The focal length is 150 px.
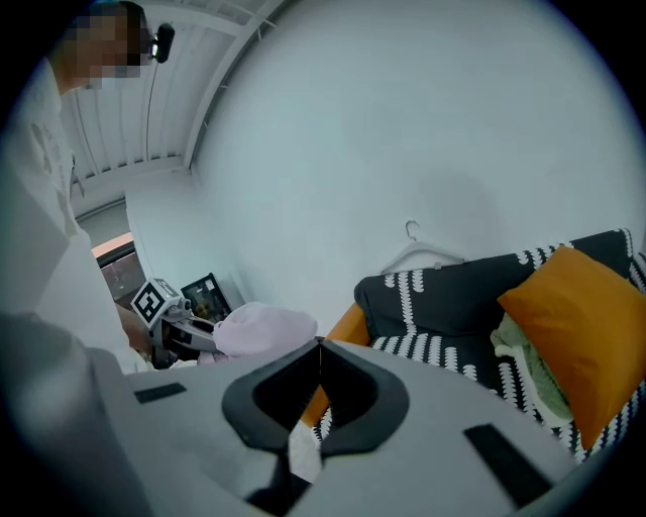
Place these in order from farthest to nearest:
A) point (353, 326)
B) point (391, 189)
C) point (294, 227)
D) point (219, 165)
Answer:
1. point (219, 165)
2. point (294, 227)
3. point (353, 326)
4. point (391, 189)

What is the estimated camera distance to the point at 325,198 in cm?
75.1

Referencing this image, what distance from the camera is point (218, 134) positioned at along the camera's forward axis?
3.593 feet

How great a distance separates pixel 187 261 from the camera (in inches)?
58.64

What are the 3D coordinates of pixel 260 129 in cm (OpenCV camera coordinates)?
(-42.9, -88.8, 80.6)

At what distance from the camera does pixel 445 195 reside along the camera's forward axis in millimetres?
447

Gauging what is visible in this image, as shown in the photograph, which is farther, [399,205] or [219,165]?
[219,165]

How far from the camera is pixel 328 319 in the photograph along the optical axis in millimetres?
1076

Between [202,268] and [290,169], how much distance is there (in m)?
1.671

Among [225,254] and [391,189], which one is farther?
[225,254]

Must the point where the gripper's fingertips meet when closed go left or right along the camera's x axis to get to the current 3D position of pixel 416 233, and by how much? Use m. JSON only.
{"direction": "right", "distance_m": 0.387}

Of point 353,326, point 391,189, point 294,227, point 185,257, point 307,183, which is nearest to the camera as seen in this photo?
point 391,189

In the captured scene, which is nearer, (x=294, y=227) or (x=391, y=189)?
(x=391, y=189)

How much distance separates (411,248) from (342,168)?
47.5 cm

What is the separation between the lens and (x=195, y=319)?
239mm

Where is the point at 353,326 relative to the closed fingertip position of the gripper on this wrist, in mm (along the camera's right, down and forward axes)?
(145, 255, 554)

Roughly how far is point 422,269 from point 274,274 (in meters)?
1.094

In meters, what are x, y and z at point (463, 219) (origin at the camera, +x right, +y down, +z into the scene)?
(0.515, -0.148, 0.433)

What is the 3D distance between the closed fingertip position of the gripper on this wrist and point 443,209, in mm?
632

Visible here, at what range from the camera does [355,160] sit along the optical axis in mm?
593

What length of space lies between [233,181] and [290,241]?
33.67 inches

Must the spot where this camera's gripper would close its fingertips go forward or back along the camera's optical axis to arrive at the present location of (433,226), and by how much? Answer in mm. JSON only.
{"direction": "forward", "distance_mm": 408}

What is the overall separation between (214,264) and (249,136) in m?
1.533

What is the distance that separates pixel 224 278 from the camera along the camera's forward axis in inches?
69.80

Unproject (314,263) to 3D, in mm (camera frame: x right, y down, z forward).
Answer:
(-60, 21, 951)

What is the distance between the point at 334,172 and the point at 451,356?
919mm

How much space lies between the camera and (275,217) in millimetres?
1015
